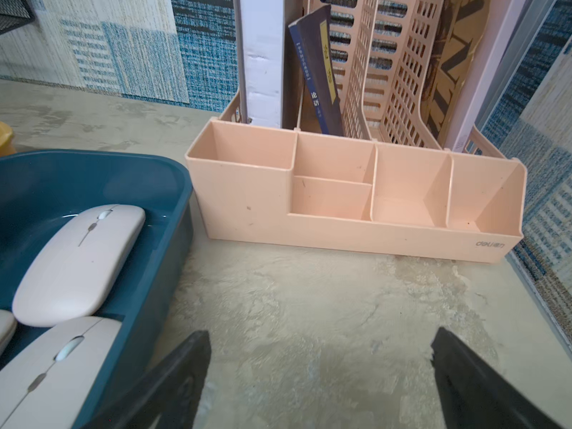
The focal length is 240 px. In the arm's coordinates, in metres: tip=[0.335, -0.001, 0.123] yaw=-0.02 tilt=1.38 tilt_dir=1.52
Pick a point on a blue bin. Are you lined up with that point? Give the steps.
Blue bin: at (41, 186)
Spot straight below the gripper: (299, 427)
Gap right in the image ≈ -0.263 m
Gap up in the image ≈ 0.149 m
Image right, in the arm's axes = (cos(yaw), sin(yaw)) = (cos(-0.02), sin(-0.02)) = (1.000, -0.020)
Image up, in the arm's axes = (-sin(yaw), cos(yaw)) = (0.020, 1.000)
Move = gap right · image right + gap up · image up = -0.263 · (1.000, -0.020) + 0.149 · (0.020, 1.000) = (-0.260, 0.154) m
Target = tip + move = (0.335, -0.001) + (-0.260, 0.154) = (0.075, 0.153) m
Distance to move = √((-0.260)² + 0.154²) = 0.302 m
Lined up (within 0.02 m)? 0.302 ≥ 0.02, so no
